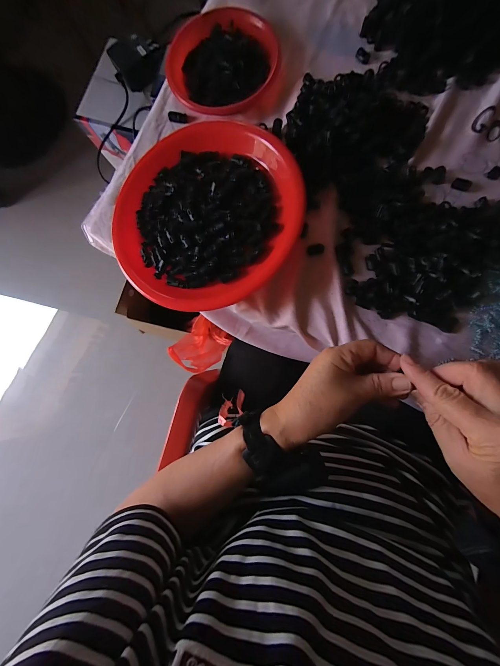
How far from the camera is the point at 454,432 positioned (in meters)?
0.225

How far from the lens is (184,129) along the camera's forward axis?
0.385 m

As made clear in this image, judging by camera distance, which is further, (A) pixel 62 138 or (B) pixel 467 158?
(A) pixel 62 138

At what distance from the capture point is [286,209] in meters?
0.347

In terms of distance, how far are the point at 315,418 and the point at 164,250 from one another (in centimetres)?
28.5

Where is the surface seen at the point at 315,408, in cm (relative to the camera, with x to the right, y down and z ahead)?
(6.0, 6.9, 25.1)

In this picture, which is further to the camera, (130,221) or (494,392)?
(130,221)

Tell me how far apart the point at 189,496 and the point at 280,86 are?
1.787 feet

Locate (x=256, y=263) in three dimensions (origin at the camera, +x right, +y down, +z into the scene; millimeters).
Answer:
(8, -89, 352)

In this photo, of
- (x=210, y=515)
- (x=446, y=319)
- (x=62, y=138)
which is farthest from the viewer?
(x=62, y=138)

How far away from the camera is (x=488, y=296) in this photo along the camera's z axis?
33.5 centimetres

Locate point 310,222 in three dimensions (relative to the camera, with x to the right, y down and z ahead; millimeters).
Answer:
(84, -152, 377)

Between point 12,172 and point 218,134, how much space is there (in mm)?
1150

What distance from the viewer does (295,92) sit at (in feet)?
1.287

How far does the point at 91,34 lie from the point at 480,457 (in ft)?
4.492

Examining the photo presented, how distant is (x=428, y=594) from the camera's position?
21.7 cm

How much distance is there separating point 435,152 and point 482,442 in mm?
368

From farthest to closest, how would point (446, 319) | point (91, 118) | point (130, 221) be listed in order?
point (91, 118)
point (130, 221)
point (446, 319)

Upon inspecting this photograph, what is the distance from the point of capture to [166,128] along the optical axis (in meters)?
0.410

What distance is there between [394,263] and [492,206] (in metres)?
0.139

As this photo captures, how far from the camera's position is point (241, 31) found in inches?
15.61

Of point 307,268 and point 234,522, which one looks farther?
point 307,268

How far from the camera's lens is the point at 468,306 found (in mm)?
336
